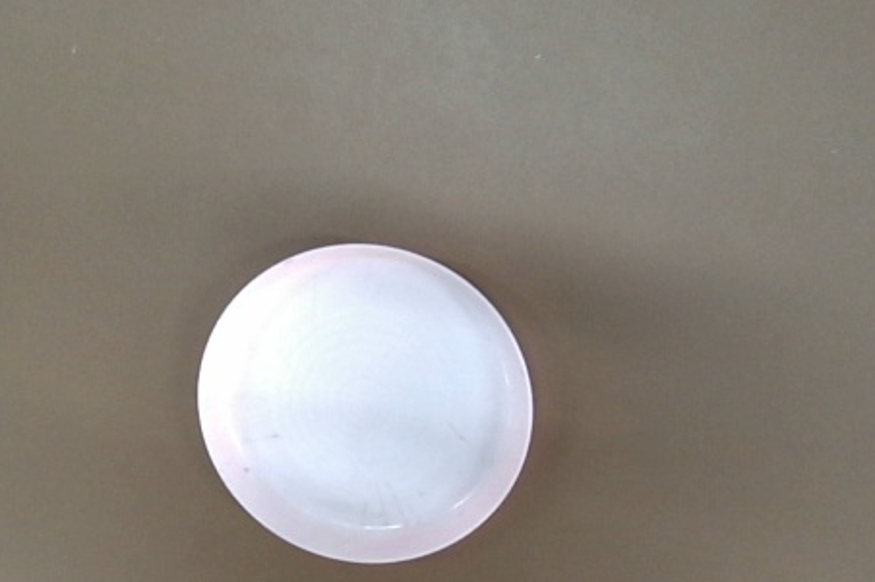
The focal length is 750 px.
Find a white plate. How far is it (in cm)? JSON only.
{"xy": [368, 399], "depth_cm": 42.7}
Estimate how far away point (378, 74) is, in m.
0.378
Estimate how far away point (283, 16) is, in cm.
37.6
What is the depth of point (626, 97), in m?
0.363
